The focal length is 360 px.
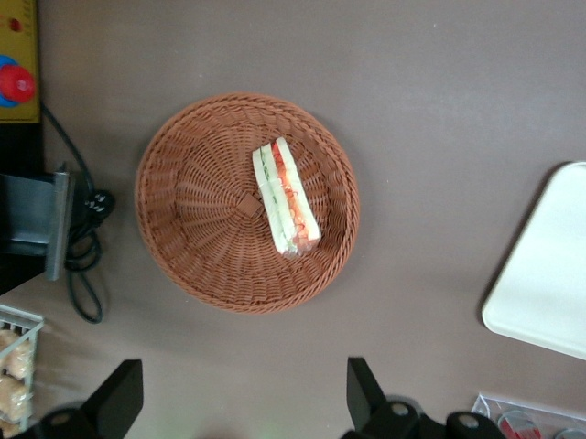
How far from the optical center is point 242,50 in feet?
1.483

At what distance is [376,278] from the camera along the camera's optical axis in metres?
0.529

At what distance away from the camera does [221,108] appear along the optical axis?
1.410 ft

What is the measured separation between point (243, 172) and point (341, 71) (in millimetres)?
181

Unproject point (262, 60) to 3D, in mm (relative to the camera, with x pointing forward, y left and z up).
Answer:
(454, 42, 209)

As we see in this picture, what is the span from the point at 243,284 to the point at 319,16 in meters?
0.369

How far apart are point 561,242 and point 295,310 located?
1.281ft

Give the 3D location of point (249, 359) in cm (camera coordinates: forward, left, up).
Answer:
(58.7, 7.6, -22.5)

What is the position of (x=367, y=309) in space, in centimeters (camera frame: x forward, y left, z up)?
(54.4, -11.1, -13.1)

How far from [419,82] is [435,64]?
0.090 feet

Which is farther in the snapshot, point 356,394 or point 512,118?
point 512,118

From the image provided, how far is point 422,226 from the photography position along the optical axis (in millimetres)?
501

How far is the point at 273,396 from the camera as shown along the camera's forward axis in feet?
1.984

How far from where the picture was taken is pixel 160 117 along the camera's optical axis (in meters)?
0.484

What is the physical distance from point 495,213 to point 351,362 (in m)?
0.436

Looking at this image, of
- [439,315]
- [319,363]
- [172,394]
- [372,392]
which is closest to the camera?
[372,392]

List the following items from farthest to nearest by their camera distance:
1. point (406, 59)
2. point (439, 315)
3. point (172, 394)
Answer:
point (172, 394) > point (439, 315) > point (406, 59)

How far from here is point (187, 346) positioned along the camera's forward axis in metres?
0.589

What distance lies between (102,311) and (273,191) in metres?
0.381

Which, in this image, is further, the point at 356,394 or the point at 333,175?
the point at 333,175

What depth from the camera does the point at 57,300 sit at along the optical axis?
0.582 m

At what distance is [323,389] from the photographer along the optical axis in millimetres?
593

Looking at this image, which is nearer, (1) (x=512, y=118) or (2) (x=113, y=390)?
(2) (x=113, y=390)
